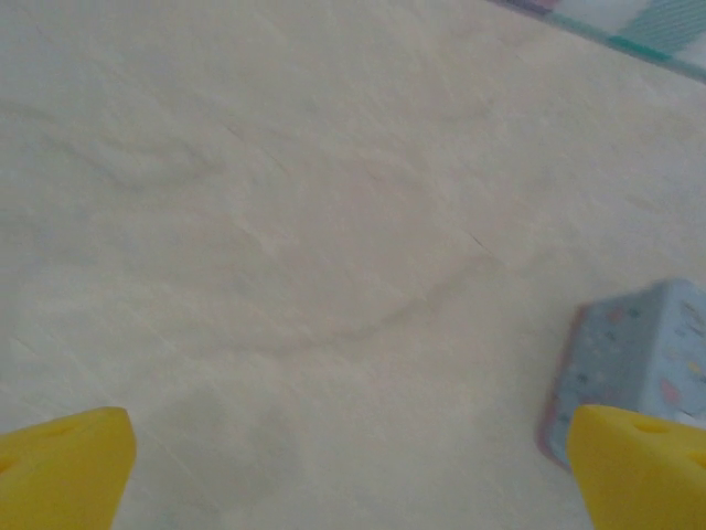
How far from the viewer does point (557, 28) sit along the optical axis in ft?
1.435

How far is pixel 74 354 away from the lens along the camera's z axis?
22.2cm

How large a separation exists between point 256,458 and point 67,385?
104mm

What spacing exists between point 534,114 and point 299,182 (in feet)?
0.775

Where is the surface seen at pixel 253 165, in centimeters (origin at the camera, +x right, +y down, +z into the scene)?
(-6.2, -6.7, 28.6)

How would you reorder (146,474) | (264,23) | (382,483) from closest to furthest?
1. (146,474)
2. (382,483)
3. (264,23)

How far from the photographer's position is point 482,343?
0.984 ft

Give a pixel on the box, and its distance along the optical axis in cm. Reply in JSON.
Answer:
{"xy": [645, 353], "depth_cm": 25.1}

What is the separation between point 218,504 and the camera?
0.223 m

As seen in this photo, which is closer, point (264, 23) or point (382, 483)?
point (382, 483)

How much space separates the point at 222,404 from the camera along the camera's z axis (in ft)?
0.778

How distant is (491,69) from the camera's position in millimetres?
387

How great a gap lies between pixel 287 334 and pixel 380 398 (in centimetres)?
6.9

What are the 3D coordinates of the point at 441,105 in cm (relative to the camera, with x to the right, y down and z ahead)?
(7.8, -13.2, 35.5)

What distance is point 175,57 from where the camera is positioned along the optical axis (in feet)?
0.957

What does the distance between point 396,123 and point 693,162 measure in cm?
33.7

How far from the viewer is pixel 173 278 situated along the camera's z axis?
0.249 m

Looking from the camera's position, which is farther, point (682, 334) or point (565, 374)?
point (565, 374)
